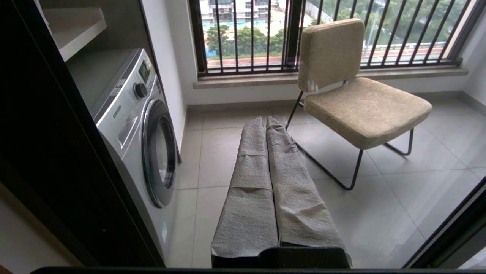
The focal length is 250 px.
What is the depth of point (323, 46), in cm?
148.0
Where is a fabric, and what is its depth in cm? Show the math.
Location: (370, 111)
Edge pixels: (313, 94), (409, 130)
Size in the image = √((409 − 313)² + (130 − 94)²) = 103 px
Real size ≈ 56.9 cm
Distance = focal length × real size / size in the image = 250 × 56.9 / 103 = 138.1 cm
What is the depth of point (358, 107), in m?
1.462
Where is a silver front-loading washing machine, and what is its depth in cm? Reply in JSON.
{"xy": [114, 75], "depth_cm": 87.1}
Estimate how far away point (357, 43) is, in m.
1.614
